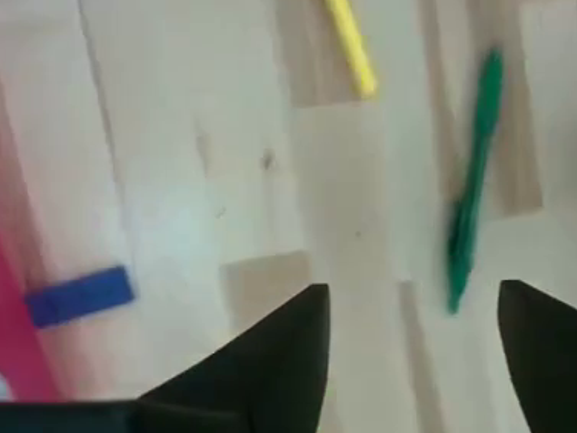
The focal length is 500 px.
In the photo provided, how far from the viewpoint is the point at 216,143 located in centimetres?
26.1

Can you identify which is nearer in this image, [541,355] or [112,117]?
[541,355]

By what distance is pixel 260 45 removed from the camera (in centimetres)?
25.5

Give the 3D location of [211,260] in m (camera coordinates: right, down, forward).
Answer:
(-0.038, 0.023, 0.266)

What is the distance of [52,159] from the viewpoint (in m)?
0.27

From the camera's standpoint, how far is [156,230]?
26.7 cm

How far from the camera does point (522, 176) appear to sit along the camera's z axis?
248 mm

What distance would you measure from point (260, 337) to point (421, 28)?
0.22 meters

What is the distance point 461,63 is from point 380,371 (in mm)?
169

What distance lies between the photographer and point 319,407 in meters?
0.09

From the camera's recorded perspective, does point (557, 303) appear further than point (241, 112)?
No

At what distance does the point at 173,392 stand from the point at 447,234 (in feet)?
0.70

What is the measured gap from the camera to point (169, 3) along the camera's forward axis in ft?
0.84

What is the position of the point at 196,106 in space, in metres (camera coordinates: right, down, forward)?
(-0.045, -0.056, 0.260)

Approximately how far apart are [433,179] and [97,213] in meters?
0.17

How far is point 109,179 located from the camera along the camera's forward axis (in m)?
0.27
